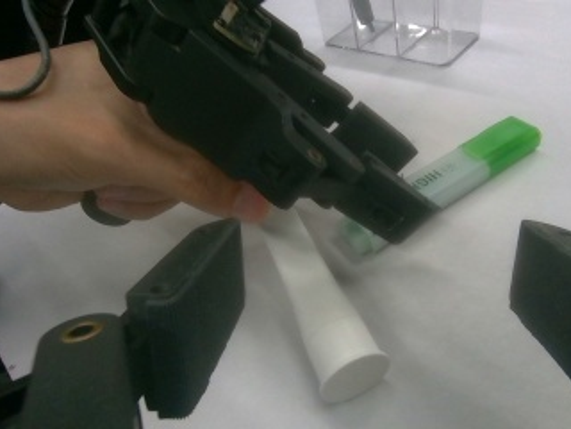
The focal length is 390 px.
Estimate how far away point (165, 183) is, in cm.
14.8
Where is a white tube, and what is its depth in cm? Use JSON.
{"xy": [347, 356], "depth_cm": 12.9}
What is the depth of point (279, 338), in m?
0.167
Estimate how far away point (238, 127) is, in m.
0.117
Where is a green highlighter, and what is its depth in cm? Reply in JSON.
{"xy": [507, 142], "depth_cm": 20.5}
